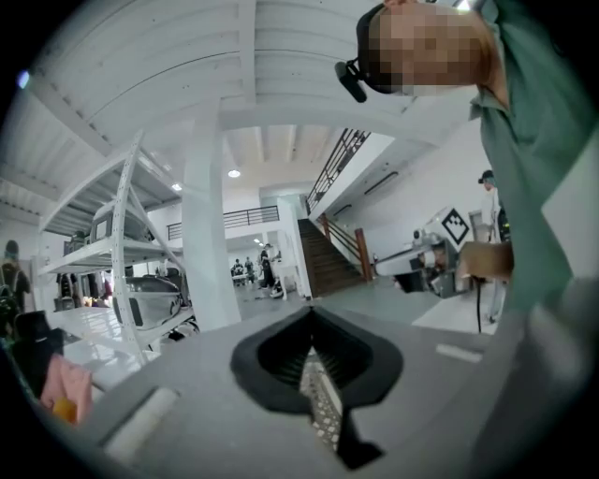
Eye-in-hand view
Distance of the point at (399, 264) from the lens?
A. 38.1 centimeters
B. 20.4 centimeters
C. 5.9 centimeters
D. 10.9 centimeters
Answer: B
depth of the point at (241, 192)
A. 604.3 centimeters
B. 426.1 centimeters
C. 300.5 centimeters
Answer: A
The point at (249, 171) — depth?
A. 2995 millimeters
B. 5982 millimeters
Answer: B
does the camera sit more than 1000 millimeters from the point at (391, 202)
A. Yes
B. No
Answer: A
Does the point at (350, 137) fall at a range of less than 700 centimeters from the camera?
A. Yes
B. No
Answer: A
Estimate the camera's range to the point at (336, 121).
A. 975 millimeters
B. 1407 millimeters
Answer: B
